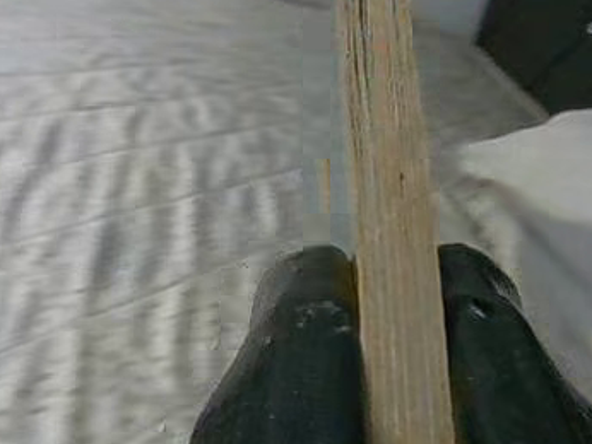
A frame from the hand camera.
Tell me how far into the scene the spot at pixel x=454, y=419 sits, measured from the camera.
0.063m.

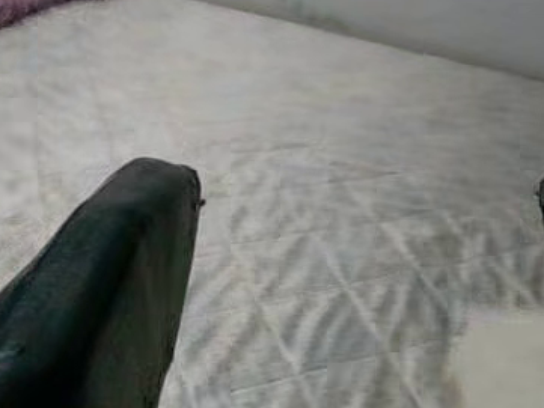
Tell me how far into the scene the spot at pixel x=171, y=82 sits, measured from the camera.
1.038m.

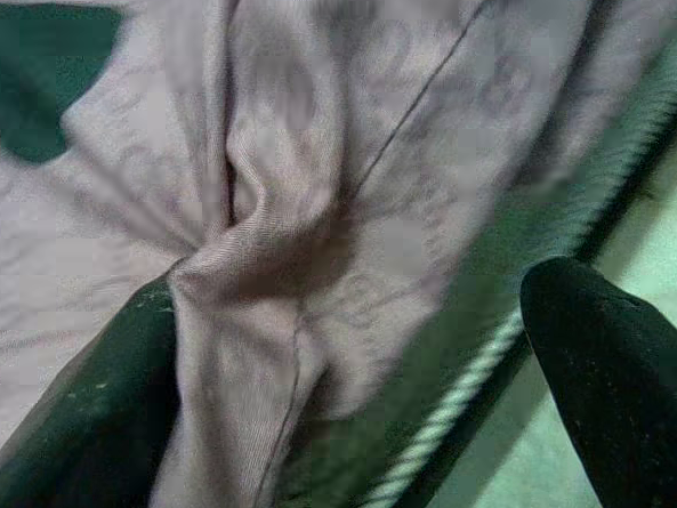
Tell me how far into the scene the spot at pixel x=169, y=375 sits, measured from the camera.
0.068m.

